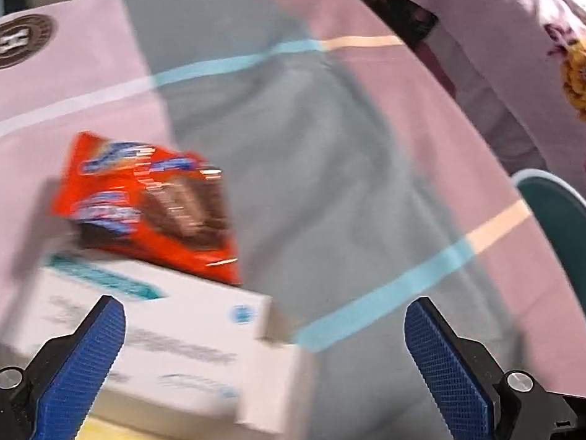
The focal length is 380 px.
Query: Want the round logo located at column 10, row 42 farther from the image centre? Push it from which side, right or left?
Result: right
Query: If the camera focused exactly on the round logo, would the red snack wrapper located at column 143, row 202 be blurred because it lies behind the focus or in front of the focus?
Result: in front of the focus
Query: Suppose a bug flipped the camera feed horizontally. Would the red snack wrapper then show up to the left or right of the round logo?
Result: left
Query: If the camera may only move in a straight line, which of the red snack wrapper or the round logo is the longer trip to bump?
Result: the round logo
